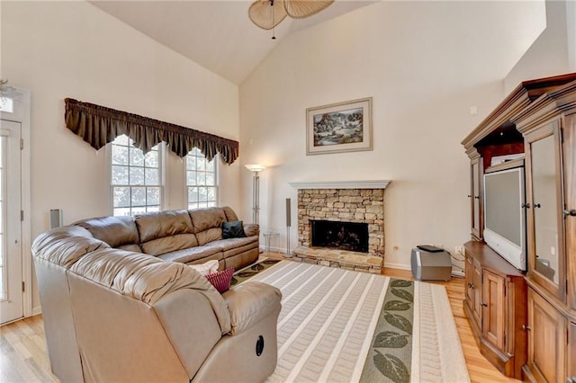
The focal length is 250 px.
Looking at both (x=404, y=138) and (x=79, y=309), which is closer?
(x=79, y=309)

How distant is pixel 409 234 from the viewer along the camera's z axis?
4137 millimetres

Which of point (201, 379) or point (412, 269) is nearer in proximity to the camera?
point (201, 379)

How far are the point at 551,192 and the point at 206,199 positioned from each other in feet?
16.2

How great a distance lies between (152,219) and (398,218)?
3921 mm

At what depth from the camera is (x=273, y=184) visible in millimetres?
5438

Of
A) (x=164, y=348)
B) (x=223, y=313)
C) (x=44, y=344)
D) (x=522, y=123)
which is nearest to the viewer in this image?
(x=164, y=348)

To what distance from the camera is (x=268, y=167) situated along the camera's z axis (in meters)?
5.48

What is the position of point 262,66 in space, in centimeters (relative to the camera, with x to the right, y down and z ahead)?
(-58, -283, 553)

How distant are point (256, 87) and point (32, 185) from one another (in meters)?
4.26

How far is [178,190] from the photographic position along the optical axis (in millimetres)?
4504

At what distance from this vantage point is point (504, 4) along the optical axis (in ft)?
11.4

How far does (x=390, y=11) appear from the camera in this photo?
4.20 metres

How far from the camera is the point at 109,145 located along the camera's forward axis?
3.50 m

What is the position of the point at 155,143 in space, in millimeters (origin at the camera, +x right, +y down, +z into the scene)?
(-2153, -781, 3980)

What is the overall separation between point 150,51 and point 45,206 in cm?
278

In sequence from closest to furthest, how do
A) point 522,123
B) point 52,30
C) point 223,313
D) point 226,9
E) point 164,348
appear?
point 164,348 < point 223,313 < point 522,123 < point 52,30 < point 226,9

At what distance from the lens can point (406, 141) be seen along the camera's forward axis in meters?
4.14

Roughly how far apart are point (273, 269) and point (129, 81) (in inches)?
145

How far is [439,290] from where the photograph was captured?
10.4 feet

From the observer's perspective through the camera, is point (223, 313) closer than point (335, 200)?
Yes

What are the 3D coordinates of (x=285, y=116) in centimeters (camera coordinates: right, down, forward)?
(-5, -162, 528)

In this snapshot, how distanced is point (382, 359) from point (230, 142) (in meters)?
4.81
